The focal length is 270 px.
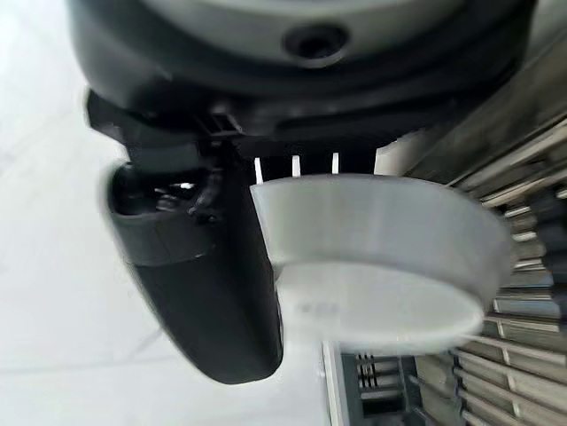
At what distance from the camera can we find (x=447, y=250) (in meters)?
0.123

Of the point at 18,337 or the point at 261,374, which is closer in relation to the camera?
the point at 261,374

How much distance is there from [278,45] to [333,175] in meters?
0.070

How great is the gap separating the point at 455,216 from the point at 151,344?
482mm

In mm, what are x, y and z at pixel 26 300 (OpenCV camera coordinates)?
(-423, 129, 438)

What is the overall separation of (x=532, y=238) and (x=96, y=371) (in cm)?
56.9

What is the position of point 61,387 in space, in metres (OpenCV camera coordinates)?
(-0.351, 0.262, 0.421)

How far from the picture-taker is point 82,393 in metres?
0.423

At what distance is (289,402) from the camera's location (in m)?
0.434

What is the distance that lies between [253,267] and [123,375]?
499 mm

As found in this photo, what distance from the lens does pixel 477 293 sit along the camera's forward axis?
13.2 cm

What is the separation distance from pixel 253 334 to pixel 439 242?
0.305 ft

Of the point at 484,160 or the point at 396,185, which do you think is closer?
the point at 396,185

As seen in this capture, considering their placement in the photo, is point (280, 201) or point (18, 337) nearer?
point (280, 201)

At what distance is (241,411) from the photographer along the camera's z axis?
0.431m

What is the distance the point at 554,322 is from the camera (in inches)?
5.21

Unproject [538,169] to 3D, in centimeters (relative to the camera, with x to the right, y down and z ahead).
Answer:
(12.3, -2.5, 12.9)

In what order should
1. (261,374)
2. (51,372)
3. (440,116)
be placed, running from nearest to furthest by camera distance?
(440,116) < (261,374) < (51,372)

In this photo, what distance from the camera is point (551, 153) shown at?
123 mm

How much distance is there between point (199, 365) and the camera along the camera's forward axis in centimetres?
8.1

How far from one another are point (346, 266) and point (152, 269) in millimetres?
74

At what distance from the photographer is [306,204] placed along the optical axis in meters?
0.111

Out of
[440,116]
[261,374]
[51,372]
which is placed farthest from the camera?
[51,372]
